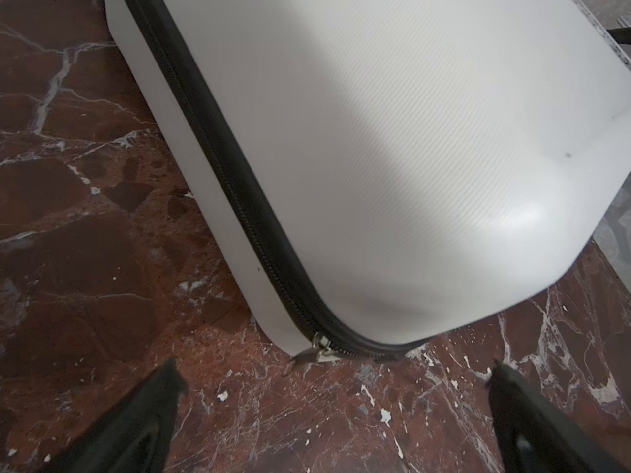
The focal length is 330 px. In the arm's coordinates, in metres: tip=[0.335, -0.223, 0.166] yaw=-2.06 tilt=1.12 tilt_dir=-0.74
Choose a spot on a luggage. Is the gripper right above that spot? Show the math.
Luggage: pixel (401, 107)
Spot straight below the gripper: (214, 415)
Offset right in the image ≈ 0.002 m
Offset up in the image ≈ 0.066 m
Image right, in the arm's axes = (cos(yaw), sin(yaw)) = (cos(-2.06), sin(-2.06)) = (-0.470, -0.883)
Image up, in the arm's axes = (-sin(yaw), cos(yaw)) = (0.883, -0.470)
Move = offset right × image right + offset up × image up = 0.002 × (-0.470, -0.883) + 0.066 × (0.883, -0.470) = (0.057, -0.033) m
Goal = tip + move = (0.335, -0.223) + (0.057, -0.033) = (0.392, -0.256) m
Distance to move = √(0.057² + (-0.033)²) = 0.066 m
Lined up (within 0.02 m)? 0.066 ≥ 0.02, so no
